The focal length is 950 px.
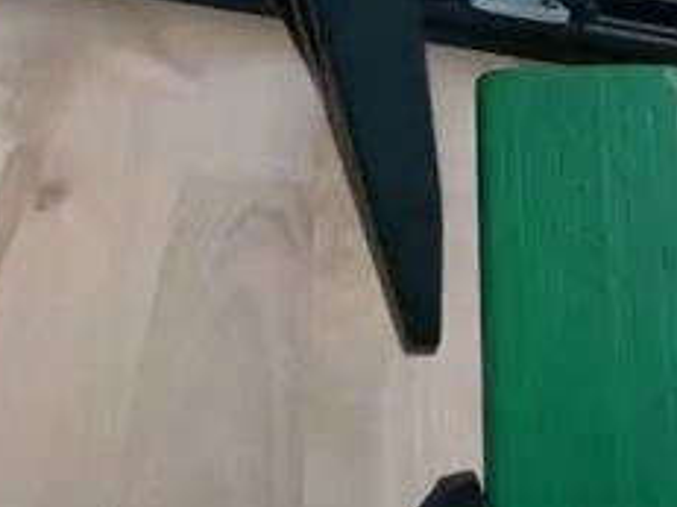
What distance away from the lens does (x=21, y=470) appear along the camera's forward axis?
25.4 cm

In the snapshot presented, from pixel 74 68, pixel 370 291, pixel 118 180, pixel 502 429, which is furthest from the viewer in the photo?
pixel 74 68

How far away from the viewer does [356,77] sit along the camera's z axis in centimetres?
11.1

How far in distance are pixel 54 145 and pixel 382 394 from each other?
156mm

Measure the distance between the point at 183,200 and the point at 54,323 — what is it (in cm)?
7.2

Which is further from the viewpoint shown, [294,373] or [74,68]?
[74,68]

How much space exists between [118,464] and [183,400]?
0.091ft

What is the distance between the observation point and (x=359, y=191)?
0.113m

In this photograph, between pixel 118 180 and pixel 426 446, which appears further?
pixel 118 180

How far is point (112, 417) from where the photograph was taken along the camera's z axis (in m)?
0.271

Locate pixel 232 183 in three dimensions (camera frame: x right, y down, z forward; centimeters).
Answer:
(-3.6, -2.4, 36.0)

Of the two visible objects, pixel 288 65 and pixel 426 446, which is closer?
pixel 426 446

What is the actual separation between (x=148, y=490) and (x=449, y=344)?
106mm

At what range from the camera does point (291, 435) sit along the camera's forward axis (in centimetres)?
27.2

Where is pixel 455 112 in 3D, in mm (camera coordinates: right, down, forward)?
(52, -60, 422)

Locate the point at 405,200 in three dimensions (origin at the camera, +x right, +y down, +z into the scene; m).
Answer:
(0.008, -0.006, 0.110)

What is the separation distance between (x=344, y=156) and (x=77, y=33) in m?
0.339

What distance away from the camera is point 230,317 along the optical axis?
0.306m

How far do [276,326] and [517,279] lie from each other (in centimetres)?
20.5

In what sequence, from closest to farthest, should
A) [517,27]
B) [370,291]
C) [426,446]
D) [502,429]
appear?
[502,429] < [426,446] < [370,291] < [517,27]

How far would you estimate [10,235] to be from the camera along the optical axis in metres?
0.323

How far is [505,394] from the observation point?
101 millimetres

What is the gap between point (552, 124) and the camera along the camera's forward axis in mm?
110
